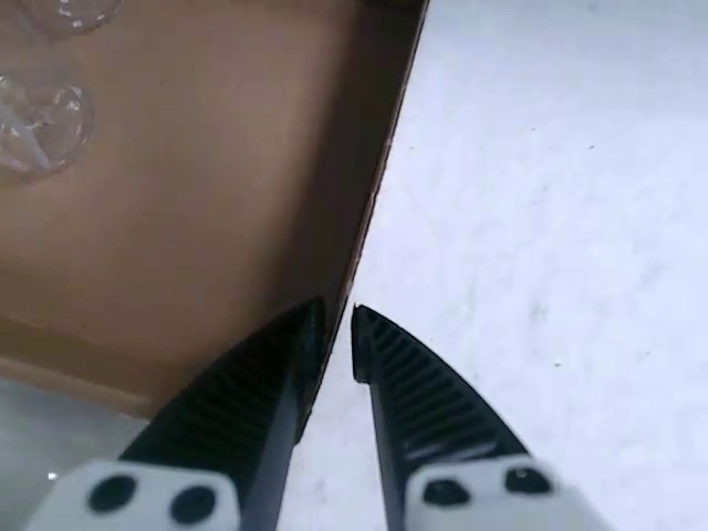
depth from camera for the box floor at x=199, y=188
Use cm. 16.3 centimeters
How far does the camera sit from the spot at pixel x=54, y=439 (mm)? 151 millimeters
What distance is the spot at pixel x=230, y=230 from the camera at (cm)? 16.1 centimeters
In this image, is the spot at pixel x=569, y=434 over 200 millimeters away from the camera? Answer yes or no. no
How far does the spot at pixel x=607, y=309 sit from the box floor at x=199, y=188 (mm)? 138 millimeters
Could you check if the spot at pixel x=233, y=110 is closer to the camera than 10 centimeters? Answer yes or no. no
